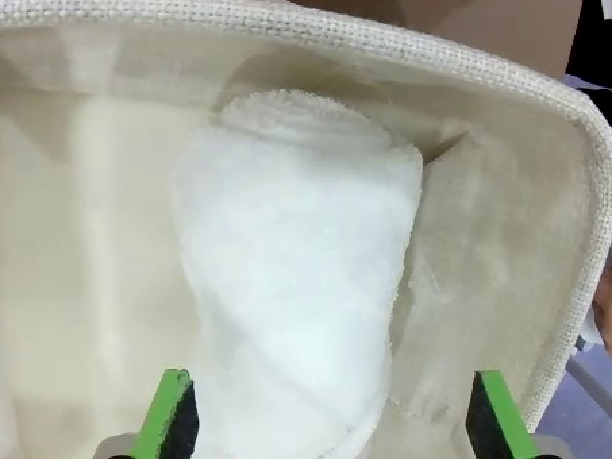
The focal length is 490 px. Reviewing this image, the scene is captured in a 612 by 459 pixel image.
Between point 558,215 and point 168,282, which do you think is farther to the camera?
point 168,282

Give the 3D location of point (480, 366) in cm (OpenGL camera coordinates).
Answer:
(7.1, -5.5, -18.4)

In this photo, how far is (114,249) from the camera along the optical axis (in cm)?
20.6

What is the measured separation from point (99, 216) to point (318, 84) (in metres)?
0.111

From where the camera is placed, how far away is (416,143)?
0.198 metres

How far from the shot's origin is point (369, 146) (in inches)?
5.67

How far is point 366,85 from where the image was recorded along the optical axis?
0.155m

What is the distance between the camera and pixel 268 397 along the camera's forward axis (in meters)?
0.155

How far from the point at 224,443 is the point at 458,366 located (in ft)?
0.340

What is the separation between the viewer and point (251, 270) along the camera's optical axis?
143mm

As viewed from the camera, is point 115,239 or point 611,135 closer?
point 611,135

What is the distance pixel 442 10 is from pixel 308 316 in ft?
0.485

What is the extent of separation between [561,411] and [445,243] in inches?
68.36

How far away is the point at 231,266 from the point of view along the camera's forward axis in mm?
144

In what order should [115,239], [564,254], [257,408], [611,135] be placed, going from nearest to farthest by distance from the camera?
[611,135]
[564,254]
[257,408]
[115,239]

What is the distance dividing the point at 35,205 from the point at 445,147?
0.177 metres

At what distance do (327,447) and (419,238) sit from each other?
3.93 inches

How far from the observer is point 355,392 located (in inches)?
6.34

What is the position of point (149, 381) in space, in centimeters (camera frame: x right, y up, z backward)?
(-8.2, -7.7, -23.5)

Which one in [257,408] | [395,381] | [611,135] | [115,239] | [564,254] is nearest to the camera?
[611,135]

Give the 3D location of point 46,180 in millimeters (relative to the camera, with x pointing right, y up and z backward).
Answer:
(-110, 22, -187)

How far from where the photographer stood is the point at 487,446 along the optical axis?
4.49 inches

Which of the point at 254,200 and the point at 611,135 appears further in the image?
the point at 254,200
